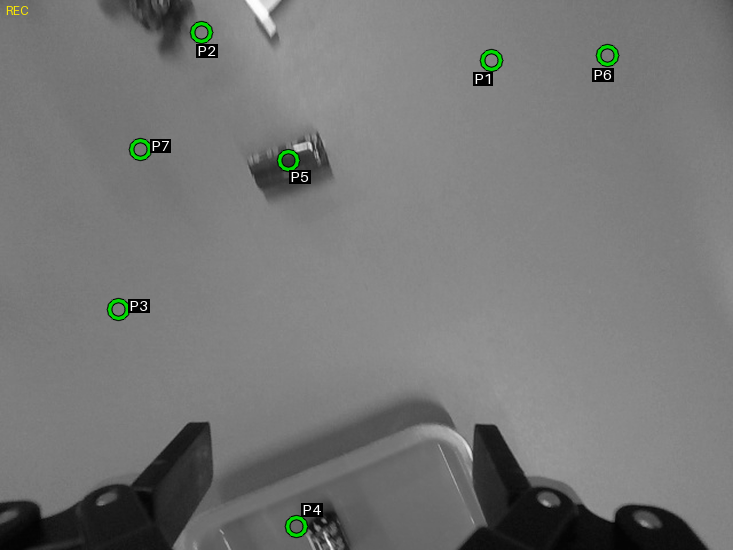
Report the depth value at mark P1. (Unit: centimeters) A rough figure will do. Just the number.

37

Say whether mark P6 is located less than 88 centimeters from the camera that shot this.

Yep.

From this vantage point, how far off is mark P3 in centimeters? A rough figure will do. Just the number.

39

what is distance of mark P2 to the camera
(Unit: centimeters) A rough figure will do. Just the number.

37

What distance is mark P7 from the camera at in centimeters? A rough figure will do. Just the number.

38

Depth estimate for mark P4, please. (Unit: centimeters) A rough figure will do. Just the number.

40

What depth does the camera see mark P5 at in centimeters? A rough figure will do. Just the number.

35

